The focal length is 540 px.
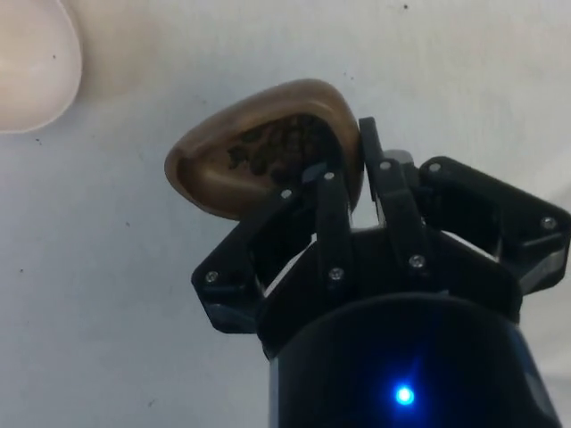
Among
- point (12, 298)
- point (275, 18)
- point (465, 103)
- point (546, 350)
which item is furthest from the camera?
point (546, 350)

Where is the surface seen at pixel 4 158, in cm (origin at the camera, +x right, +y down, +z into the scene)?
(-23.2, -5.4, 44.8)

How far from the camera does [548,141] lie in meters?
0.464

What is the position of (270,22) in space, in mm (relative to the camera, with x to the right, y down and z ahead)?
(-12, -147, 398)

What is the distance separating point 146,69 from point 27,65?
0.280ft

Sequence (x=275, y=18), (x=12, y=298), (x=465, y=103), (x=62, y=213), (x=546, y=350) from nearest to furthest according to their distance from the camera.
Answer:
(x=275, y=18) → (x=465, y=103) → (x=62, y=213) → (x=12, y=298) → (x=546, y=350)

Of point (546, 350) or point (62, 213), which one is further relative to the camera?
point (546, 350)

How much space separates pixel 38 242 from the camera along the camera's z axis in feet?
1.629

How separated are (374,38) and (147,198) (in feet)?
0.758

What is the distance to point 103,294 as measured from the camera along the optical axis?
0.535 m

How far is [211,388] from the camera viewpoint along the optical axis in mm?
620

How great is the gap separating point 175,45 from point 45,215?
195 mm

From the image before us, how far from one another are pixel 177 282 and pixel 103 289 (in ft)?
0.236

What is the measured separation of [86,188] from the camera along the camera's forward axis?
468 millimetres

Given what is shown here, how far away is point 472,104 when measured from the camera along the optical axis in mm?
442

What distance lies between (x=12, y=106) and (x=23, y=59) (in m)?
0.035

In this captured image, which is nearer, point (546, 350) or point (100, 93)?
point (100, 93)

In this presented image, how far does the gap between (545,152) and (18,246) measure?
1.556 ft

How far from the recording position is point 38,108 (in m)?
0.396

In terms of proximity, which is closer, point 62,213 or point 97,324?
point 62,213

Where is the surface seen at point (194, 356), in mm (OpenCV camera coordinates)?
(-100, 144, 590)

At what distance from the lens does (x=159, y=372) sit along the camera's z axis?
600 mm

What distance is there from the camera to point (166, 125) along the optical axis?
43.9 centimetres
